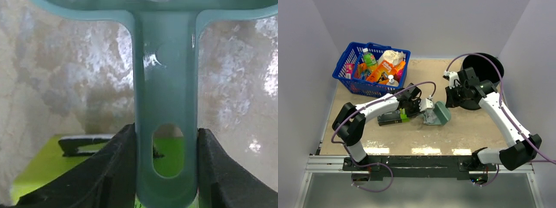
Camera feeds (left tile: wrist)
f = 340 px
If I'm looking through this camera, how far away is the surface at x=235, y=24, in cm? 18.0 cm.
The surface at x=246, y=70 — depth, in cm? Close to 18.9 cm.
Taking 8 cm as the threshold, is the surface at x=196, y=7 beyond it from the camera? Yes
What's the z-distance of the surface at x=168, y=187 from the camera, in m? It's about 0.145 m away.
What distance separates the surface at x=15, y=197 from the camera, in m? About 0.186 m.
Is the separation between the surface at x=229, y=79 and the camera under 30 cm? Yes
